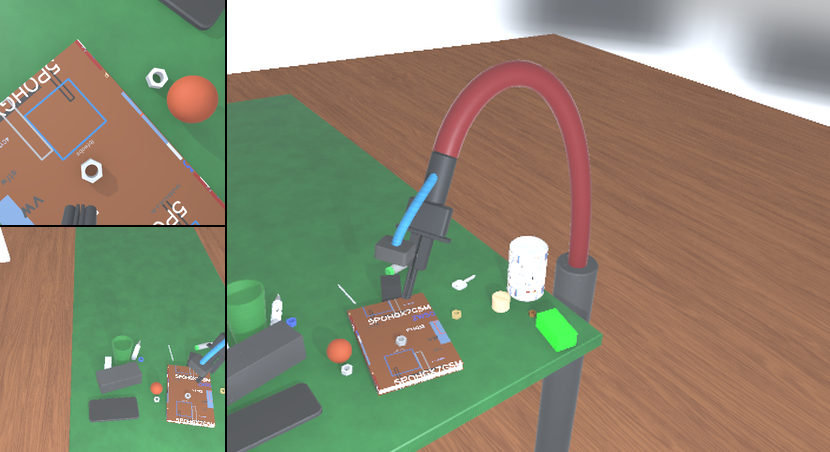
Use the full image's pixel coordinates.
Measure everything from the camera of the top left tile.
How far away does the ball at x=192, y=99 sit from the point where this was shot?
Roughly 0.182 metres
What is the direct line distance between the nut at x=92, y=178 and the ball at x=192, y=99?
Roughly 0.097 metres
How far is pixel x=202, y=153 from me, looking through this camera?
Roughly 0.220 metres
How long would a straight line from the book at x=68, y=131 to pixel x=33, y=149 be?
Roughly 0.031 metres
Distance of the book at x=68, y=131 from the lens?
Roughly 0.192 metres
Please report the distance between the lens and the nut at x=92, y=178.
Roughly 0.184 metres
Range to pixel x=139, y=80?
Roughly 0.217 metres
Find the distance between pixel x=15, y=197 and pixel x=1, y=132.
Roughly 0.052 metres
